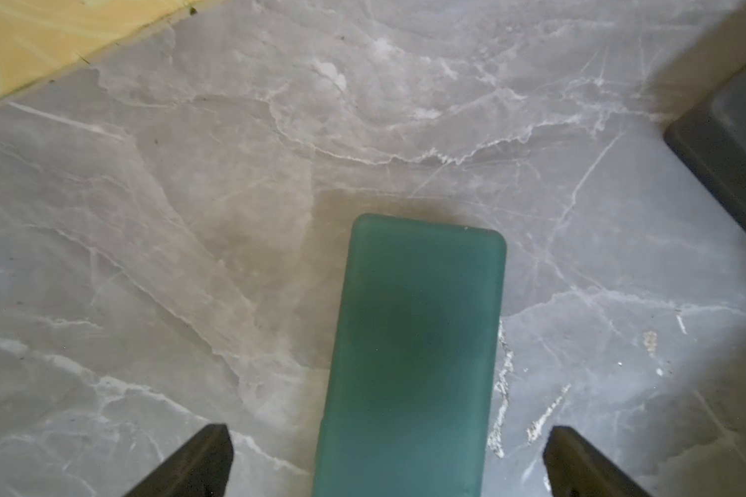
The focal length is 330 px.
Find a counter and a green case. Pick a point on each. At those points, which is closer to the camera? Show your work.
Counter: pixel (160, 224), depth ≈ 18.2 cm
Green case: pixel (414, 379), depth ≈ 14.1 cm
Comparison: 14.1 < 18.2
Closer to the camera: green case
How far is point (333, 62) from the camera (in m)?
0.187
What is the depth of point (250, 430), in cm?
16.6
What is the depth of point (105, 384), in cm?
17.4
